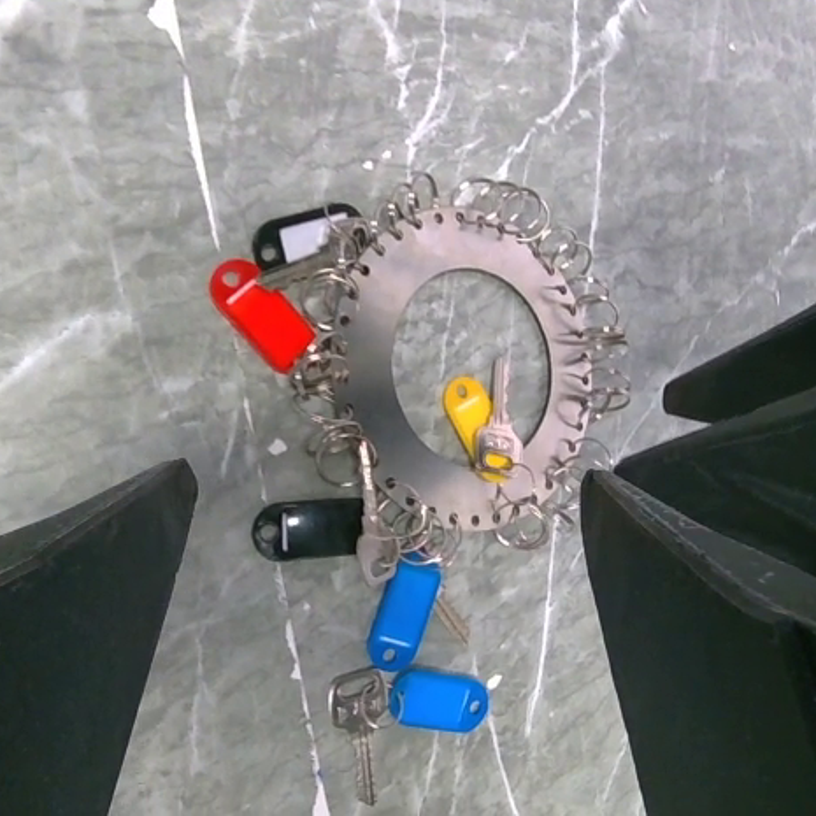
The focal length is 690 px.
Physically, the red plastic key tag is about 4.4 centimeters in length.
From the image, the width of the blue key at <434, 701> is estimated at 2.3 centimeters.
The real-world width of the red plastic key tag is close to 2.2 centimeters.
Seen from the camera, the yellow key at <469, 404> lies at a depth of 29.8 centimeters.
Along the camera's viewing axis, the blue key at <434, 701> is 27.9 centimeters out.
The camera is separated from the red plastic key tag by 25.3 centimeters.
